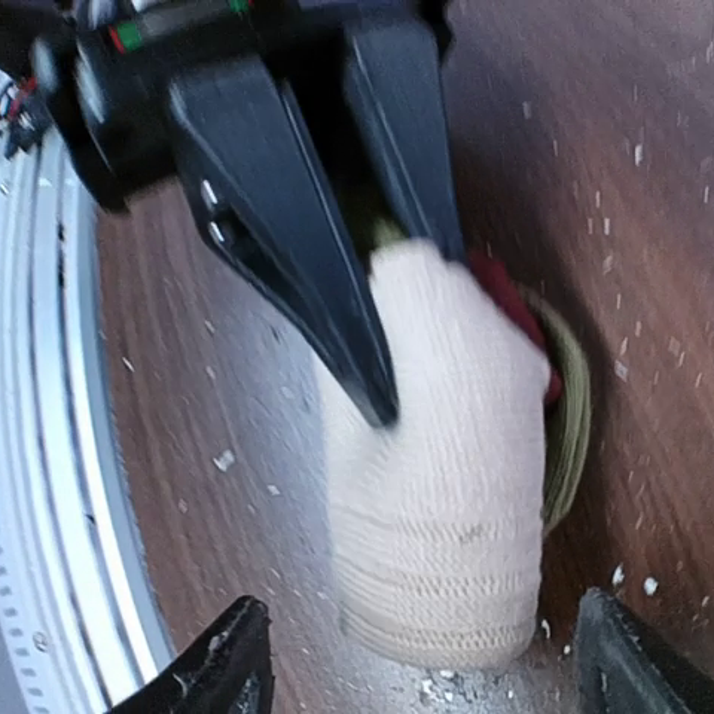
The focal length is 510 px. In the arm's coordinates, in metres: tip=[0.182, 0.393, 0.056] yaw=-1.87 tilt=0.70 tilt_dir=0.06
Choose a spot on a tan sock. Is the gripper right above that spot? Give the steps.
Tan sock: at (433, 494)
Spot straight below the gripper: (423, 624)
Offset right in the picture ≈ 0.006 m
Offset up in the picture ≈ 0.028 m
Picture right, in the arm's axes = (cos(yaw), sin(yaw)) = (cos(-1.87), sin(-1.87)) = (-0.295, -0.956)
Picture up, in the arm's axes = (-sin(yaw), cos(yaw)) = (0.956, -0.295)
Move = offset right × picture right + offset up × picture up = 0.006 × (-0.295, -0.956) + 0.028 × (0.956, -0.295) = (0.025, -0.014) m
Target = tip + move = (0.182, 0.393) + (0.025, -0.014) = (0.207, 0.379) m
Length of the move = √(0.025² + (-0.014)²) = 0.029 m
Lined up (within 0.02 m)? 0.029 ≥ 0.02, so no
